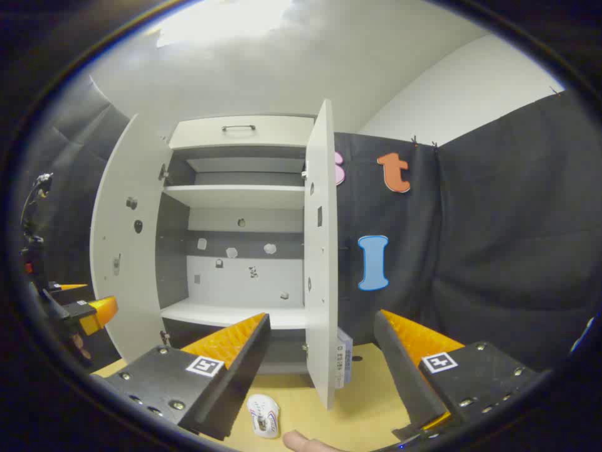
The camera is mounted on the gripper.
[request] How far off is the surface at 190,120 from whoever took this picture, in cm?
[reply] About 56.1cm
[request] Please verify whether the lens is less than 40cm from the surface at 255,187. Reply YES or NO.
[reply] NO
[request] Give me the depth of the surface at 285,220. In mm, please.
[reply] About 852mm
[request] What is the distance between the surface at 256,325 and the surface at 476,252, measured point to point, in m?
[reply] About 1.068m
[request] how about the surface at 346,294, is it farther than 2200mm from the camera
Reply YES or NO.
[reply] NO
